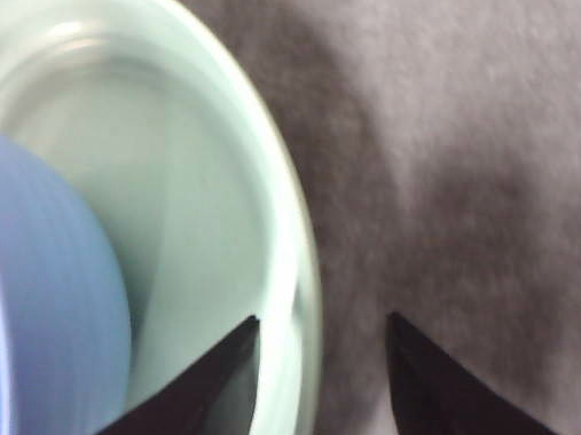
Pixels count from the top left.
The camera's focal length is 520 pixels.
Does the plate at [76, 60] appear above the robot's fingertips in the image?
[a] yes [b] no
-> [a]
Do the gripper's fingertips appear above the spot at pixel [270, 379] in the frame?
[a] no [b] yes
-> [b]
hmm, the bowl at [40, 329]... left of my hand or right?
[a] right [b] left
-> [b]
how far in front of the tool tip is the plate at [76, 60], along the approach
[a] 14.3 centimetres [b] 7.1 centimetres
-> [b]
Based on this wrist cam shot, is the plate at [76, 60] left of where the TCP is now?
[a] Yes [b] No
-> [a]
